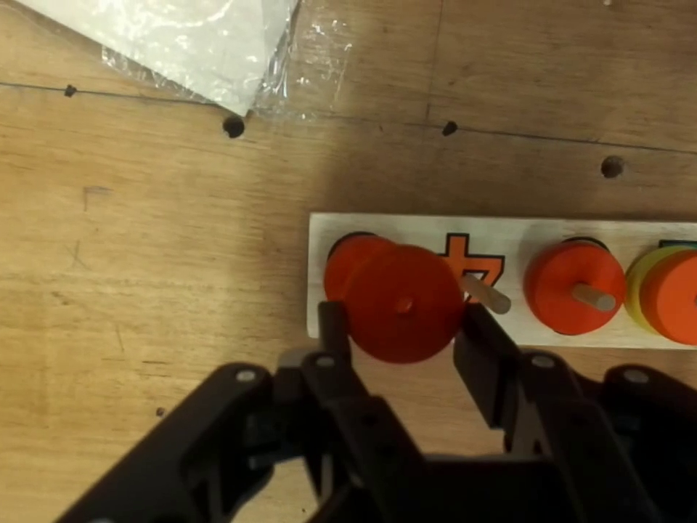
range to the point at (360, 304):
15.9 cm
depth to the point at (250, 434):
11.1 cm
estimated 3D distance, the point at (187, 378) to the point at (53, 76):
14.1 cm
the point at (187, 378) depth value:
23.8 cm
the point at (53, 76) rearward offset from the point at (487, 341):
6.7 cm
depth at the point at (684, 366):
24.9 cm
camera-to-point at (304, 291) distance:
23.4 cm
